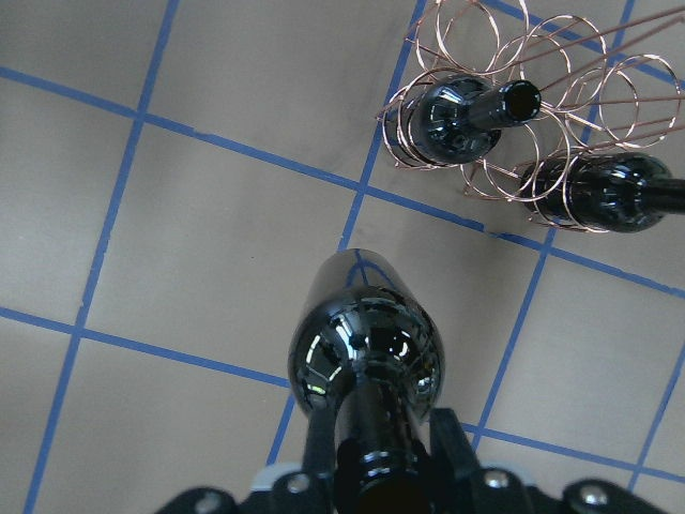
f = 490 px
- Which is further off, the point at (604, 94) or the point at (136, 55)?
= point at (604, 94)
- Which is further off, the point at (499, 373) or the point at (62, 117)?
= point at (499, 373)
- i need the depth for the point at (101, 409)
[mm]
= 546
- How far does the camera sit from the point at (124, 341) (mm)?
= 540
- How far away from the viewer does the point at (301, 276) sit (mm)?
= 560
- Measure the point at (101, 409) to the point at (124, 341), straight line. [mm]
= 83
